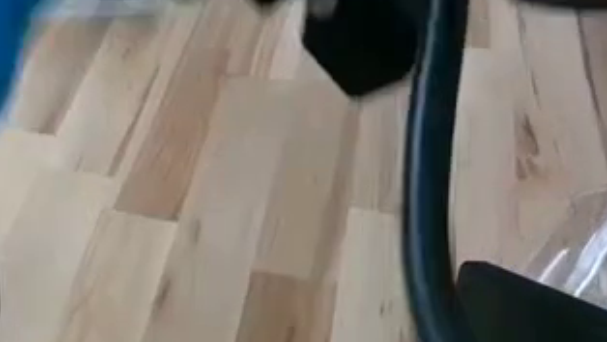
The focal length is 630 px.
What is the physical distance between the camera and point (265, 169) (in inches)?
14.41

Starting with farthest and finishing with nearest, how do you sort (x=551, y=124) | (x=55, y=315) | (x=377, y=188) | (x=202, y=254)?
1. (x=551, y=124)
2. (x=377, y=188)
3. (x=202, y=254)
4. (x=55, y=315)

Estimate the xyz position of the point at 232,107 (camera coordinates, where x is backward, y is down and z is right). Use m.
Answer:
(-0.393, -0.040, -0.045)

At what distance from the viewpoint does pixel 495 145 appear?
0.392 m

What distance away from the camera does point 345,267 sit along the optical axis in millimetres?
332

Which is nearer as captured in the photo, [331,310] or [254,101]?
[331,310]

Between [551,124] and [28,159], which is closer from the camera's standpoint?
[28,159]

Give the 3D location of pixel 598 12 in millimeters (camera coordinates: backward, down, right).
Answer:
(-476, -108, 197)

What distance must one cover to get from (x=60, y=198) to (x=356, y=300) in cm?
17.1

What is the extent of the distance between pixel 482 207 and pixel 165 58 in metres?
0.217

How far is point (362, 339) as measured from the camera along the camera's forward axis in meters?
0.309

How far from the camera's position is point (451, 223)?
1.164ft

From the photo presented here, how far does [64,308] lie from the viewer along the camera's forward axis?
0.982 ft

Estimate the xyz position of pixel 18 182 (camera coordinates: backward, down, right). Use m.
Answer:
(-0.342, 0.007, -0.166)

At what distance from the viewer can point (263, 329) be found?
1.004 ft

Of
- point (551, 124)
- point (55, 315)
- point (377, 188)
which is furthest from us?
point (551, 124)

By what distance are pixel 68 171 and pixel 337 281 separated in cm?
16.5

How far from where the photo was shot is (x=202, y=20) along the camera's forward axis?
1.450 feet

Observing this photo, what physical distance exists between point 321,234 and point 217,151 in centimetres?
8.1

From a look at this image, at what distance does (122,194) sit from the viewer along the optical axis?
345 millimetres

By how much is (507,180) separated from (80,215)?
240mm

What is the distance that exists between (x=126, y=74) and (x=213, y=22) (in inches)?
3.02

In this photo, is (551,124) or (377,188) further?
(551,124)
